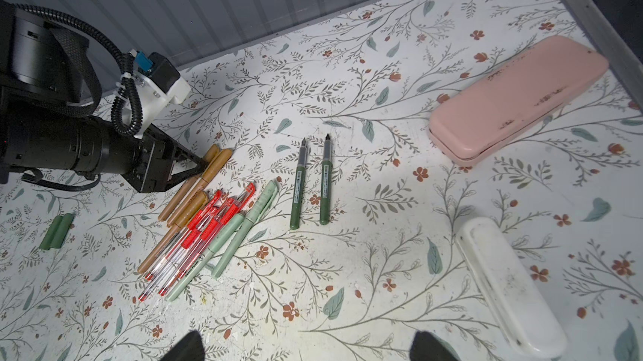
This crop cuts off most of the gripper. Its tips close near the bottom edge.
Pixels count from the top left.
### With 17 cm more along my pointing direction, would I still be short of the dark green pen at (303, 148)?
Yes.

### Quick one: lateral offset from the jaws to the brown pen at (221, 159)? No need to be exact.
Left by 14 cm.

### Sideways distance, fingertips to the pink case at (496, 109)? No need to be exact.
Right by 19 cm.

### Robot, how far forward along the tool axis is the brown pen at (221, 159) from your fingertips? No need to be exact.
31 cm.

